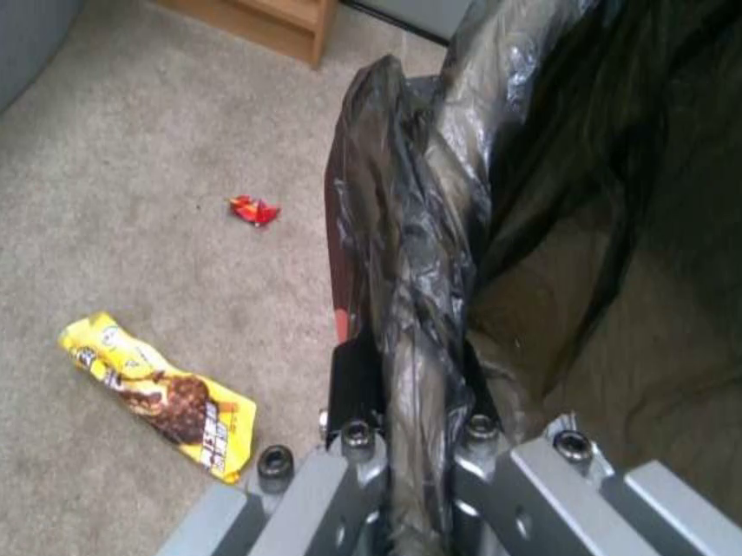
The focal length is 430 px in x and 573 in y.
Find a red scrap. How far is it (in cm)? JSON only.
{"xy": [254, 210], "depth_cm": 63.2}
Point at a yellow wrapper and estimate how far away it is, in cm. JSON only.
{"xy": [160, 395], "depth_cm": 43.7}
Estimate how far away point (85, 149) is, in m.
0.597
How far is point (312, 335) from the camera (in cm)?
55.0
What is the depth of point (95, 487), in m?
0.392
